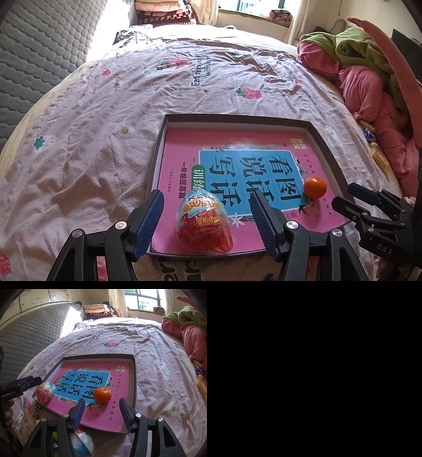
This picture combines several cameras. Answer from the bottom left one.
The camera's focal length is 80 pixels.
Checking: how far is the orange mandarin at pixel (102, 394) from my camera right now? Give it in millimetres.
approximately 157 millimetres

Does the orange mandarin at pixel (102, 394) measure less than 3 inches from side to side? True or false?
true

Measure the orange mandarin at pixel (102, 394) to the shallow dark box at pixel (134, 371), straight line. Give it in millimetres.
approximately 103 millimetres

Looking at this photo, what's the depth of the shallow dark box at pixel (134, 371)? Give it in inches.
approximately 7.5 inches

